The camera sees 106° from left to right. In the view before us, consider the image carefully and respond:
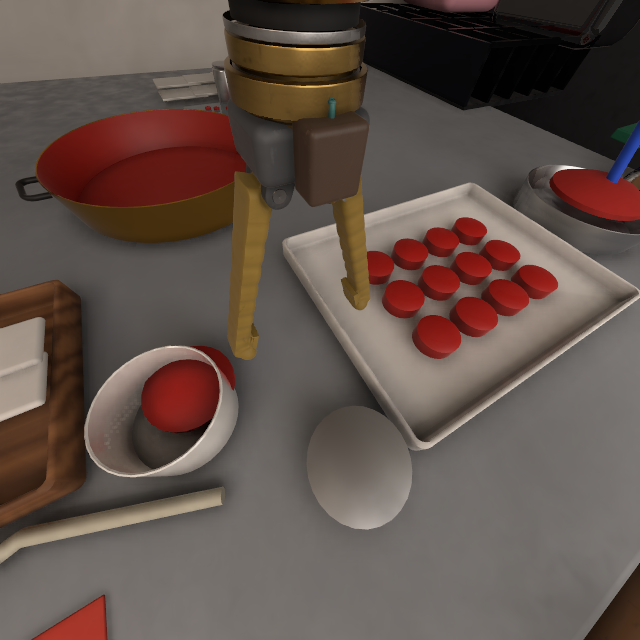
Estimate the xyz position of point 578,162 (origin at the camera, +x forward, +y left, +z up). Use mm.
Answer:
(763, -824, 502)

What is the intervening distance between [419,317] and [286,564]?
1.182 ft

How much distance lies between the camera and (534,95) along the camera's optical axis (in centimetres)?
109.2

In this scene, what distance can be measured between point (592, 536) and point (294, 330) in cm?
42.5

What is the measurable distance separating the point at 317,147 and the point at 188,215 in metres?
0.43

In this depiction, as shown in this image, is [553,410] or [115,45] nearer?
[553,410]

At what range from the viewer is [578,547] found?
258 mm

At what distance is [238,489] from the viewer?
27.2 centimetres

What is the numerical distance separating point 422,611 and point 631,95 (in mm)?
2118

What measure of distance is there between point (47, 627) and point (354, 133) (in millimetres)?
453

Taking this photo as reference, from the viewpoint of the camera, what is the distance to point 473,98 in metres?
1.02

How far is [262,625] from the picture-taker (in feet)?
0.72

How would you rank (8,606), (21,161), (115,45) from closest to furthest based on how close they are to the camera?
1. (8,606)
2. (21,161)
3. (115,45)

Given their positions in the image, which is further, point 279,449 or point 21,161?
point 21,161

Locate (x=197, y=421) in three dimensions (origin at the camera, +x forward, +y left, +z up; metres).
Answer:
(0.277, 0.142, -0.118)

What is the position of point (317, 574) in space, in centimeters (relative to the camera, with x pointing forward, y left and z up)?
(23.8, 0.2, -25.3)

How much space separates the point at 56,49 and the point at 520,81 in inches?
76.41

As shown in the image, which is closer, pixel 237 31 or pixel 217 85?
pixel 237 31

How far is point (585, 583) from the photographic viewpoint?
24.3cm

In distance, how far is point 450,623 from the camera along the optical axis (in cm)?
22.5

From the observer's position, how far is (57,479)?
23.6 centimetres

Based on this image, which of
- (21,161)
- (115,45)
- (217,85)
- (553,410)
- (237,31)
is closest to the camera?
(237,31)

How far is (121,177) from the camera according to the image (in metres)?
0.59
